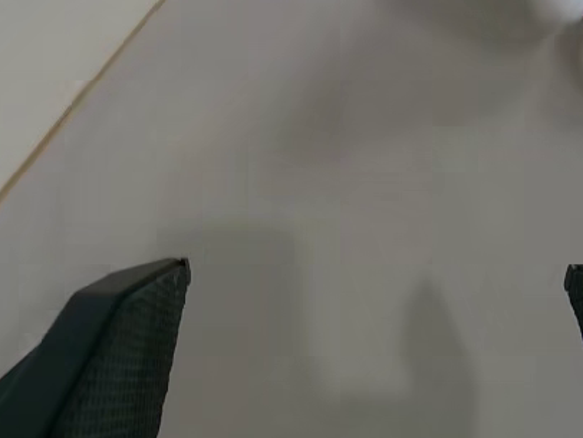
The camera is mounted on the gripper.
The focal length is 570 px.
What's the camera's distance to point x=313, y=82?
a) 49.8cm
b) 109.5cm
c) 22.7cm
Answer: c) 22.7cm
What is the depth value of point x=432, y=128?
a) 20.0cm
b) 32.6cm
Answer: a) 20.0cm
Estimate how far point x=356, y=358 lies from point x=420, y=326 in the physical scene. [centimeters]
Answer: 2.1cm
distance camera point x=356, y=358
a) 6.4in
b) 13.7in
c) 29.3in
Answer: a) 6.4in
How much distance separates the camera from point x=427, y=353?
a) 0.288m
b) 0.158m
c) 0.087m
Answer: b) 0.158m
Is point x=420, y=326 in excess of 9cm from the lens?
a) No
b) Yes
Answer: b) Yes
